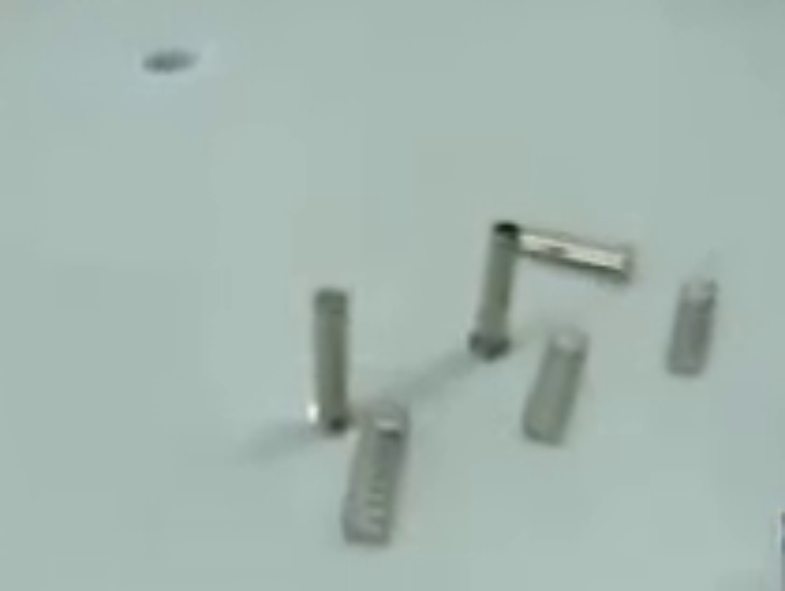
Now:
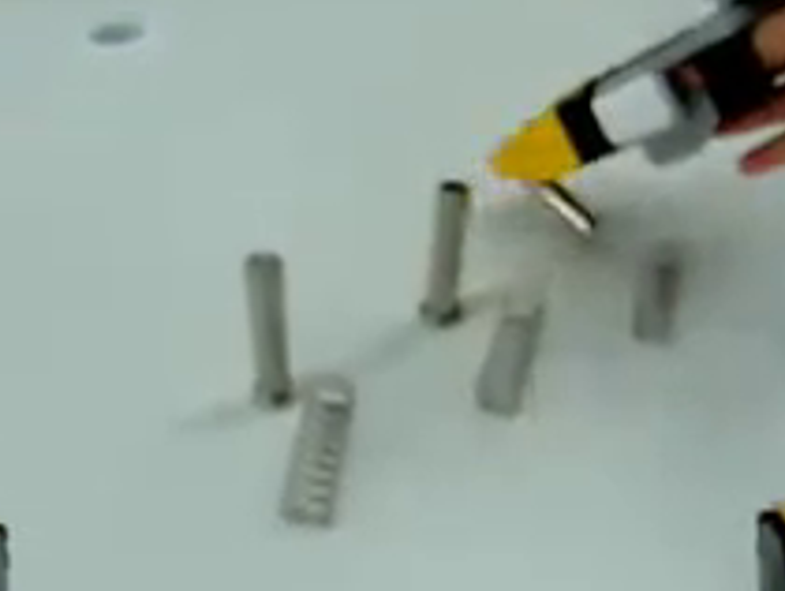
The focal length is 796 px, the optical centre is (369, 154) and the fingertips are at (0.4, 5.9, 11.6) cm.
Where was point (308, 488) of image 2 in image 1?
[365, 510]
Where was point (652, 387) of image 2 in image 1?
[686, 414]
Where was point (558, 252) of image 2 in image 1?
[600, 288]
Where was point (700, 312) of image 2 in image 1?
[733, 343]
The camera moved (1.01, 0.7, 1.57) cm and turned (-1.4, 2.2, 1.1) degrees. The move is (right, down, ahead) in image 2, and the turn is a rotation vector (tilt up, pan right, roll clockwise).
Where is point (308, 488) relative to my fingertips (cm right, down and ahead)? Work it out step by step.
Match in image 1: (365, 510)
Lens distortion: too large to triangulate
Depth ~ 22.6 cm
Right of the camera ~ -1.9 cm
Down from the camera ~ 10.1 cm
From the fingertips = (right, down, depth) - fingertips = (-1.9, 10.1, 22.6) - (0.4, 5.9, 11.6) = (-2.3, 4.2, 11.0) cm
Would closing now pinch that exact spot? no
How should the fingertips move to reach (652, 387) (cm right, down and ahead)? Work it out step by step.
Match in image 1: (686, 414)
Lens distortion: too large to triangulate
Depth ~ 26.9 cm
Right of the camera ~ 10.3 cm
Down from the camera ~ 8.5 cm
From the fingertips = (right, down, depth) - fingertips = (10.3, 8.5, 26.9) - (0.4, 5.9, 11.6) = (9.9, 2.6, 15.3) cm
Would closing now pinch that exact spot? no
